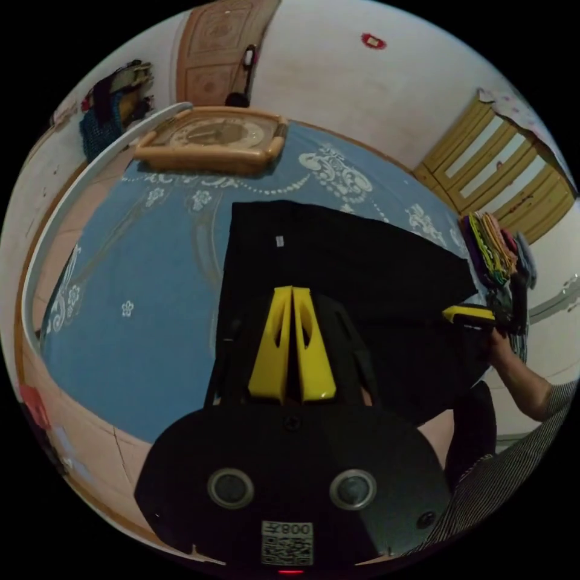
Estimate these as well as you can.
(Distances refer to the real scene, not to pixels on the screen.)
- distance from the spot at pixel (202, 195) to the spot at pixel (196, 290): 23.4 cm
- the spot at pixel (196, 290) camera range: 26.1 cm
- distance camera to the spot at pixel (246, 258): 29.2 cm
